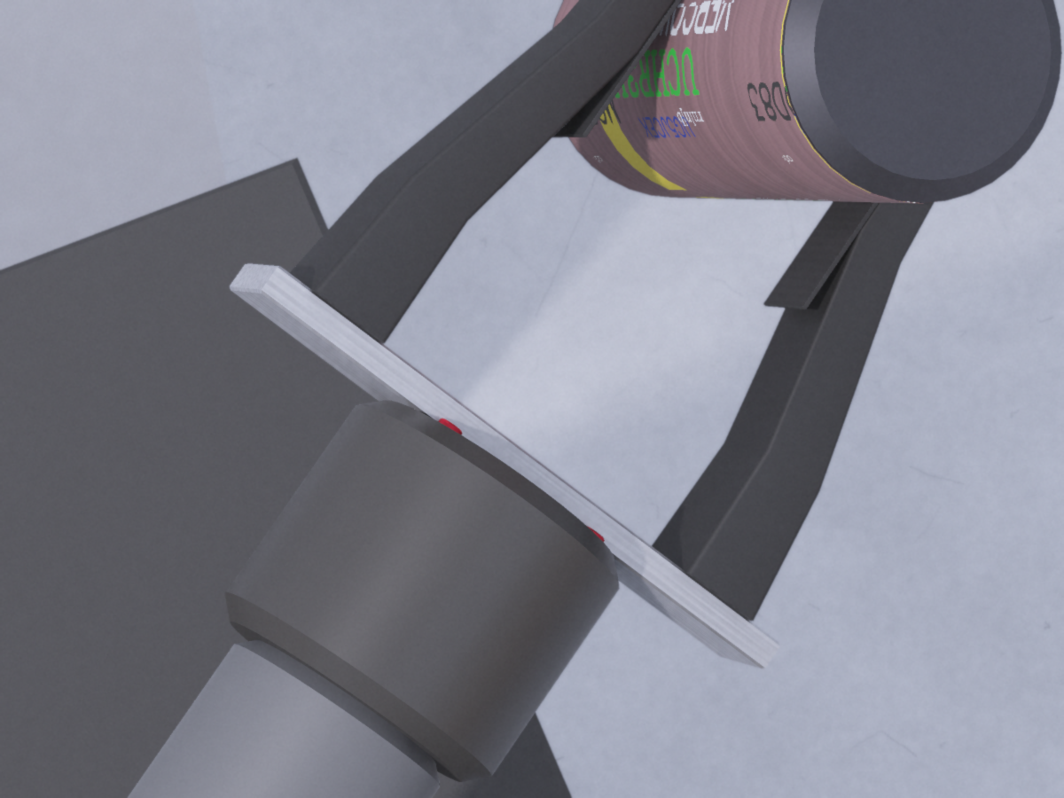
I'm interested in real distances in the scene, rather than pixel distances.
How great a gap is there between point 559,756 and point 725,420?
150 mm

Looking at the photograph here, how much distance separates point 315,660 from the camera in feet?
2.626

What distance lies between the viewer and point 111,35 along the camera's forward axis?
48.68 inches

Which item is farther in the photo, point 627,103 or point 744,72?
point 627,103

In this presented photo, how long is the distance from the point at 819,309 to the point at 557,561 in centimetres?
7.7

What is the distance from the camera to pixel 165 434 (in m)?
0.991

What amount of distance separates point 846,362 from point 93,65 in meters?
0.452

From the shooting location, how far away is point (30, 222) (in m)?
1.326

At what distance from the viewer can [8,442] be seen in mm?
990

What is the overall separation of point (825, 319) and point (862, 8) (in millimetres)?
81

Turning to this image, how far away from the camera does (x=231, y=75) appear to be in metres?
1.800

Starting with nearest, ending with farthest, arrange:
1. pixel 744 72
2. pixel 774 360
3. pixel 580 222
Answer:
1. pixel 744 72
2. pixel 774 360
3. pixel 580 222

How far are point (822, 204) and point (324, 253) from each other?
3.186 ft

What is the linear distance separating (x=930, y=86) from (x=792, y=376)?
0.079 m

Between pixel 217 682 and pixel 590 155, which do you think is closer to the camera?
pixel 217 682

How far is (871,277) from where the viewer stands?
2.768ft

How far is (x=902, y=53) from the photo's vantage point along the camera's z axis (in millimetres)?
782

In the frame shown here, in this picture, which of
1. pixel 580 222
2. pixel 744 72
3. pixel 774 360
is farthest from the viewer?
pixel 580 222

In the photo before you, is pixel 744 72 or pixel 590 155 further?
pixel 590 155

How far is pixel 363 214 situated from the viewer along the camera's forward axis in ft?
2.688

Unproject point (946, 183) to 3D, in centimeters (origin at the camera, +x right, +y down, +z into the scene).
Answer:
(7.2, -3.8, 78.7)

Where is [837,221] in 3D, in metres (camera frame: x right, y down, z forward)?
(0.058, -0.034, 0.853)

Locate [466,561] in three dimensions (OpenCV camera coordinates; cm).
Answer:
(-1.2, 2.9, 80.1)
